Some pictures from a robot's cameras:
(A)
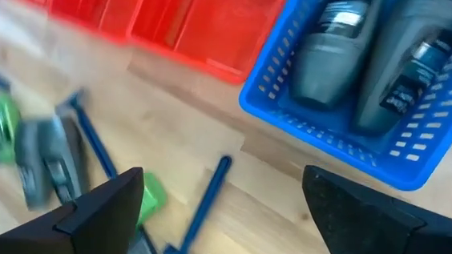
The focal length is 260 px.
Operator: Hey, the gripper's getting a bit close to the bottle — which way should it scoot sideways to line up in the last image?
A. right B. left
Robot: A.
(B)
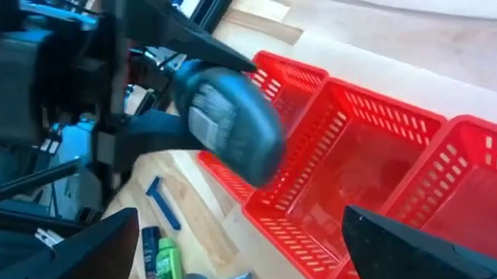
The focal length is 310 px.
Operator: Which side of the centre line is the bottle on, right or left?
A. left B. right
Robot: A.
